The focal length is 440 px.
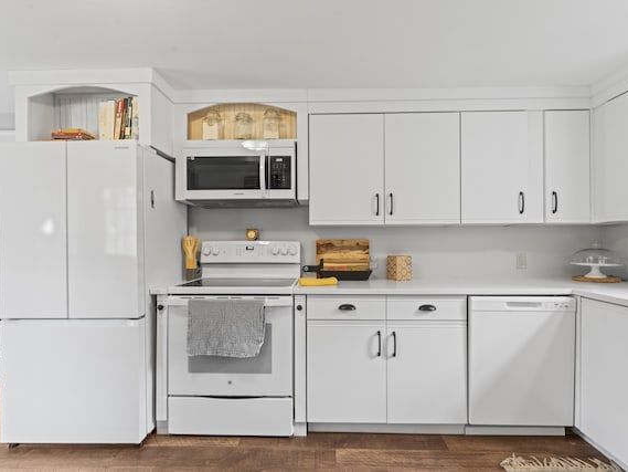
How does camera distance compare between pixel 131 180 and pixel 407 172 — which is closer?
pixel 131 180

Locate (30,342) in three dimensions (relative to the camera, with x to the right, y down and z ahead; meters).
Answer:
(-1.55, 0.58, 2.41)

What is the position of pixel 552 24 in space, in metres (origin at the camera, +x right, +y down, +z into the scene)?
(1.11, -0.98, 2.04)

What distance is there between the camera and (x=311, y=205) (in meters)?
2.96

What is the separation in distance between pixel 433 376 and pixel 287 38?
6.62ft

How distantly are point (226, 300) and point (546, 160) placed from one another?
2254 millimetres

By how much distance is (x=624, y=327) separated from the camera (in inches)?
82.5

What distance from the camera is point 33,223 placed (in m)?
2.40

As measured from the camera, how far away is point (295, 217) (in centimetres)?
329

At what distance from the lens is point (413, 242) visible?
3.27 metres

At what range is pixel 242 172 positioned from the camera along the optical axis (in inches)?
114

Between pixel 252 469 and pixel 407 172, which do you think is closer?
pixel 252 469

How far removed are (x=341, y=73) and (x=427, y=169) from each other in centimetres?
85

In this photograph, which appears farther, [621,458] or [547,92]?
[547,92]

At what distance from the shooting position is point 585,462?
7.48 ft

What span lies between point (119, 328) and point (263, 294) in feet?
2.61

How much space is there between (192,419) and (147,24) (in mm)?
2119

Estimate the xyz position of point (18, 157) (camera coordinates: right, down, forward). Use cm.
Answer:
(-161, -43, 240)

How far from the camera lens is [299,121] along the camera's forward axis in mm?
2948

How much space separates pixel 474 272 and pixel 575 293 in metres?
0.82

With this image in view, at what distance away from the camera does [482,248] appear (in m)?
3.25
